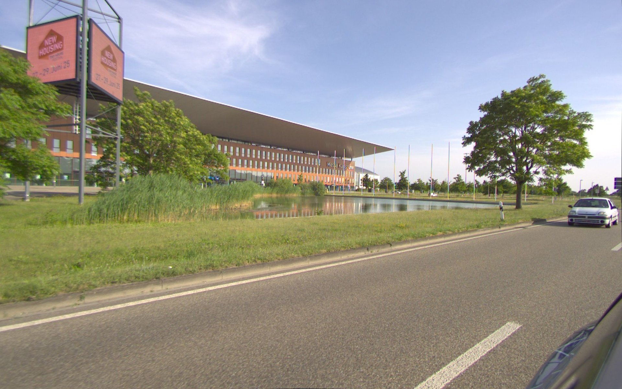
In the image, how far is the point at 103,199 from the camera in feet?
45.8

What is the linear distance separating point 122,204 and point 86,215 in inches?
53.6

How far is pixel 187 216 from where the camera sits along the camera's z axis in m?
15.9

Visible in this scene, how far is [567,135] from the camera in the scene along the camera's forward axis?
1247 inches

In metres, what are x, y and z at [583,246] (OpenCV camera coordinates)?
(7.83, 1.53, 9.10)

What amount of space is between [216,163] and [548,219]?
54.5m

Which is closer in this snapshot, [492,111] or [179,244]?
[179,244]

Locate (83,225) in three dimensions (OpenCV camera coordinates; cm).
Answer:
(-880, 130, 1266)

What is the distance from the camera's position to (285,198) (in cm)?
7701

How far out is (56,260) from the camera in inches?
302

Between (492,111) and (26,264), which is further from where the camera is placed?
(492,111)

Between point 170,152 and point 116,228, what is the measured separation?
23299mm

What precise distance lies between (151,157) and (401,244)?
32992mm

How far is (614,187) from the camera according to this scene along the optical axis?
61.7m

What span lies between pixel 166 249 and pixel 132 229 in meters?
4.02

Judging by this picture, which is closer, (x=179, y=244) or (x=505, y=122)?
(x=179, y=244)

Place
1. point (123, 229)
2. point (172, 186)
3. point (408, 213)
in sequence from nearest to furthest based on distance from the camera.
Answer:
point (123, 229)
point (172, 186)
point (408, 213)

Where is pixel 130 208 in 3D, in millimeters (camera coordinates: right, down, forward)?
(-7823, 749, 14225)

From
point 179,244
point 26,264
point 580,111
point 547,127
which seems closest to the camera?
point 26,264

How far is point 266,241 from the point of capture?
36.1 feet

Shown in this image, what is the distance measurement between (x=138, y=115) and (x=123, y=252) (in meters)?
33.1

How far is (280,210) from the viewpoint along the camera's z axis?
89.2 feet

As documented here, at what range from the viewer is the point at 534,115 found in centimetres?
2963
